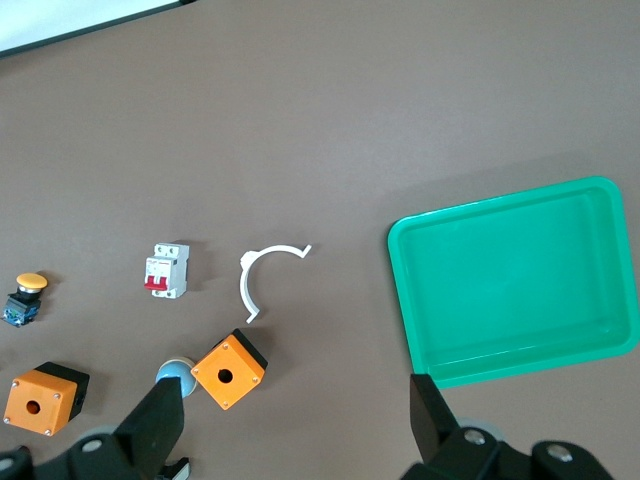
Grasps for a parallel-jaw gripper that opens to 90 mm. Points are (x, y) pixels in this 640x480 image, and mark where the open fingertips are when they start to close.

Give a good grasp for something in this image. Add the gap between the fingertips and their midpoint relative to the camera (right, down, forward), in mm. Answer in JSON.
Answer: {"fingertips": [[239, 251], [259, 267]], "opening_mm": 39, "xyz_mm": [-113, 28, 596]}

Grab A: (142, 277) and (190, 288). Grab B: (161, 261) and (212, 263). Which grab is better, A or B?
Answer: A

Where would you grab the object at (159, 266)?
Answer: [[142, 283], [192, 258]]

